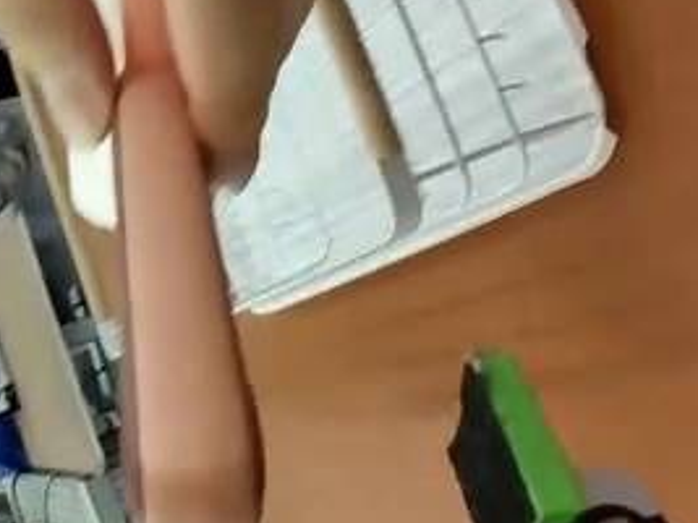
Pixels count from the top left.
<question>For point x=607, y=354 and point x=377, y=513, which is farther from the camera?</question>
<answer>point x=377, y=513</answer>
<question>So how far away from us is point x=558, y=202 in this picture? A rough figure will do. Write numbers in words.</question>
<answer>twenty inches</answer>
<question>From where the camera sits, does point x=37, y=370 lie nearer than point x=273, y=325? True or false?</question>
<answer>false</answer>
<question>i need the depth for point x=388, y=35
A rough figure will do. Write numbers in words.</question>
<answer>twenty-two inches</answer>
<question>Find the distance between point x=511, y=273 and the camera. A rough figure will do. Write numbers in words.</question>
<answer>twenty-one inches</answer>
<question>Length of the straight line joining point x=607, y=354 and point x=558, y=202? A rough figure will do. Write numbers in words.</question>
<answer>three inches</answer>
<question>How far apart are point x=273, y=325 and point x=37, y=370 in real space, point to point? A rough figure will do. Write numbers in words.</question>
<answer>fifty-nine inches</answer>
